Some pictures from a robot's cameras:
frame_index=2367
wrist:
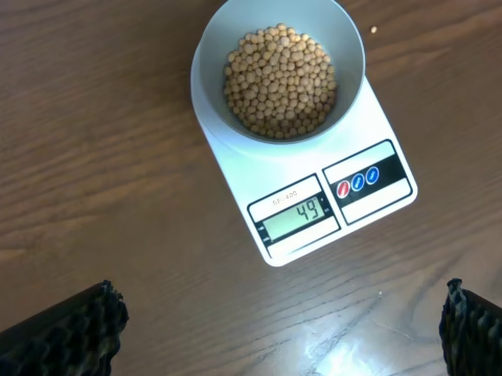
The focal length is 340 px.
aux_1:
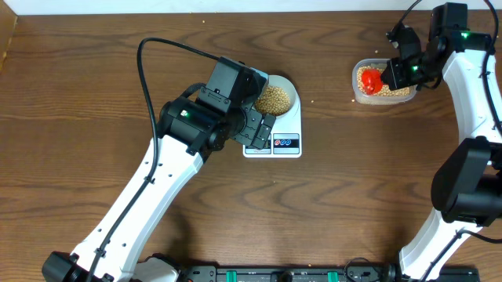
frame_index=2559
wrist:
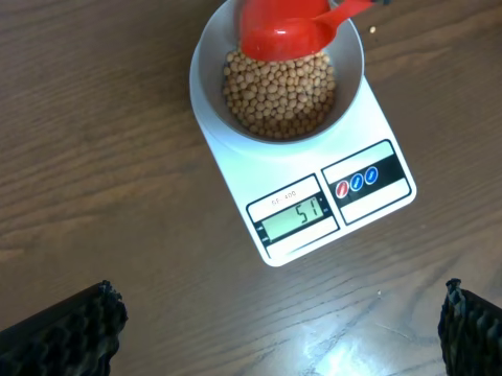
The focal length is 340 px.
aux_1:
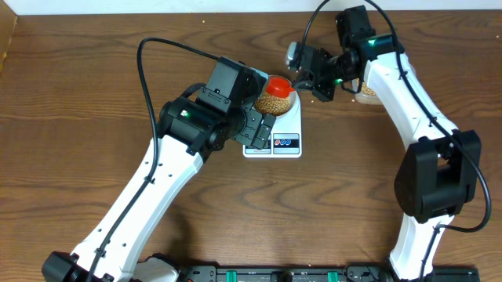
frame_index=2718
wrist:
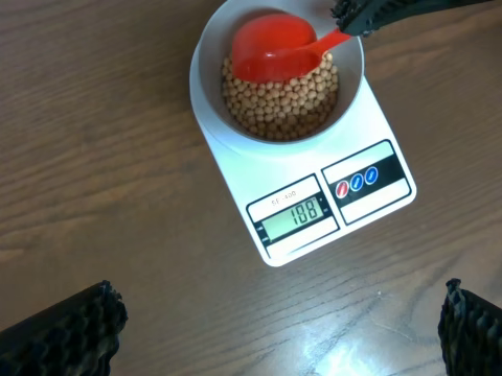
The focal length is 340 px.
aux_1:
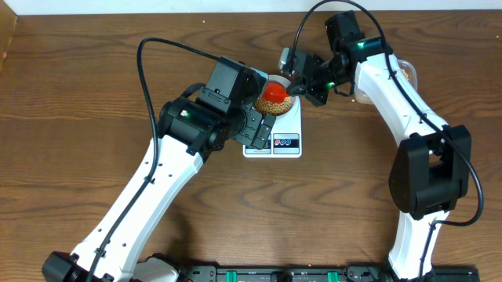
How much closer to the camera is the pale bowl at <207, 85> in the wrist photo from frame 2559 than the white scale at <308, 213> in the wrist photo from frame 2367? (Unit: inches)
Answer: 2.0 in
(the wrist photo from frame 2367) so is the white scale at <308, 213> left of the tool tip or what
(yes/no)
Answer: no
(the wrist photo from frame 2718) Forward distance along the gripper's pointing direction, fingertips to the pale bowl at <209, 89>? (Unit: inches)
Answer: about 7.4 in
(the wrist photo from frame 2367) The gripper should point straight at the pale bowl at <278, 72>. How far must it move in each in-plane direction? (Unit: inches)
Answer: 0.2 in left and 1.4 in up
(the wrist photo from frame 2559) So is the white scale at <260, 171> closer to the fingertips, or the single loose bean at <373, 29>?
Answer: the white scale
